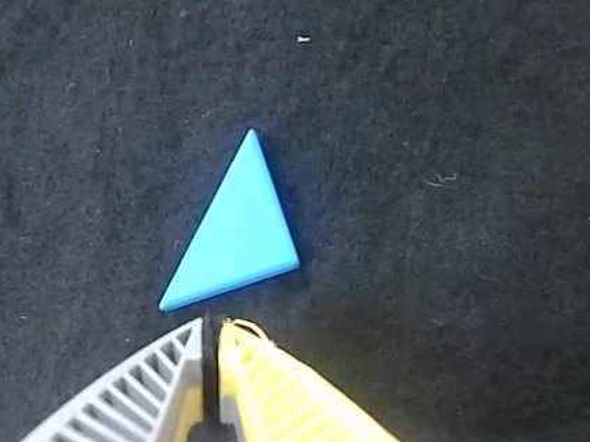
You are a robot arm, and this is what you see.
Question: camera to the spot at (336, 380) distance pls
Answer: about 14.0 cm

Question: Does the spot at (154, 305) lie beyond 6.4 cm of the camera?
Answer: yes

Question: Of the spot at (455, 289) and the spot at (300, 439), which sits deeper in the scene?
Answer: the spot at (455, 289)

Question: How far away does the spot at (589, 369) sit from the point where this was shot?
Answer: about 13.6 cm

